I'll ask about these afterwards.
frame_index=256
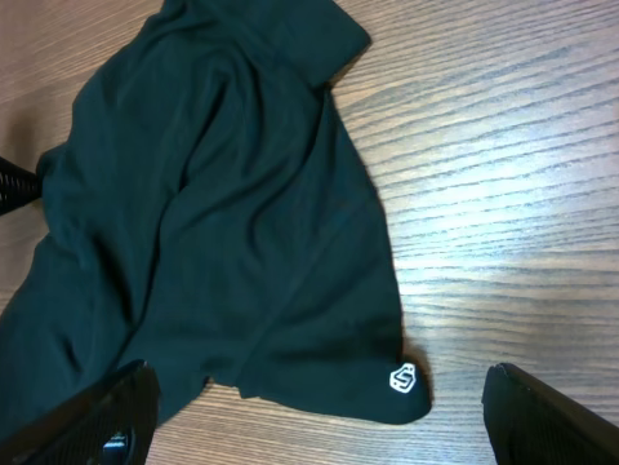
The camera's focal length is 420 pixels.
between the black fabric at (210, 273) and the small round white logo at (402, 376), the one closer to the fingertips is the small round white logo.
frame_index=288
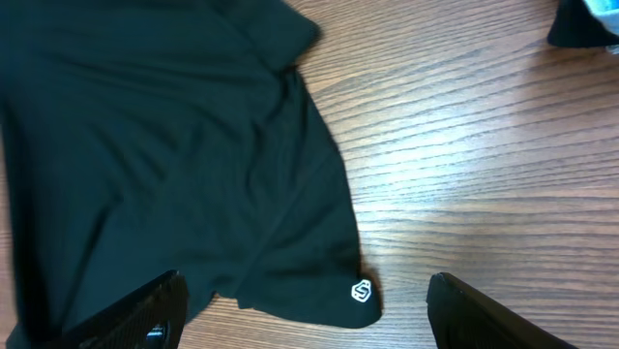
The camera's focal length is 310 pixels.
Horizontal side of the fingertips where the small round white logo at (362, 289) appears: right
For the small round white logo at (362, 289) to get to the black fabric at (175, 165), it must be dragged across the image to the left.
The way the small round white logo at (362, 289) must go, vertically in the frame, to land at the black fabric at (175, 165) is up.
